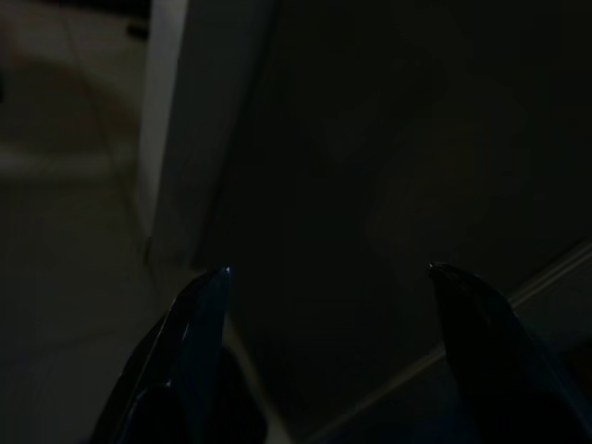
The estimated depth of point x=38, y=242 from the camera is 83.3 cm.
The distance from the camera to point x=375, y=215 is 48.2 cm.
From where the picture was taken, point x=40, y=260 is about 81.5 cm away.
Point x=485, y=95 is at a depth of 35.7 cm.
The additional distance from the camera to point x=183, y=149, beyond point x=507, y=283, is 35.2 cm.
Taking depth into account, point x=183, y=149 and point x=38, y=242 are 42.3 cm apart.
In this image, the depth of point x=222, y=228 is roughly 82.6 cm.
